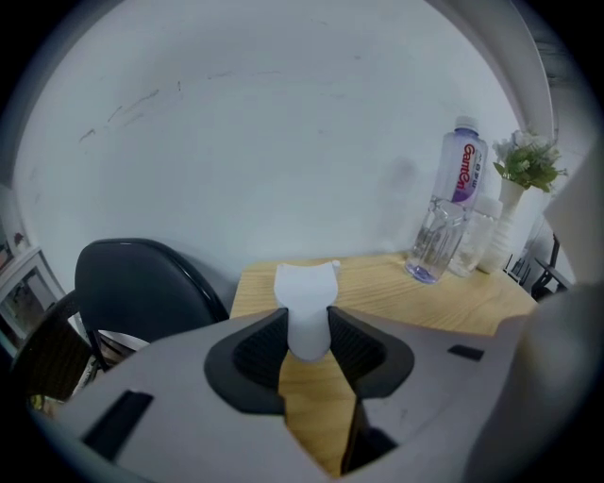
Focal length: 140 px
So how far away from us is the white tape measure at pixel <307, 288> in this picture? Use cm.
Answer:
Approximately 11.2 centimetres
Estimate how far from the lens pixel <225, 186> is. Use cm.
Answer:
Approximately 15.4 centimetres
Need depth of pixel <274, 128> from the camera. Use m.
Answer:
Approximately 0.133 metres
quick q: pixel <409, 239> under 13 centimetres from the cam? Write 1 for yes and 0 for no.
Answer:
0
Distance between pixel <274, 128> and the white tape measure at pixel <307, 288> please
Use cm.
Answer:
Approximately 16.9 centimetres
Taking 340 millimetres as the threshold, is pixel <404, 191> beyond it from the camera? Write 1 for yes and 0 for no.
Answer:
0
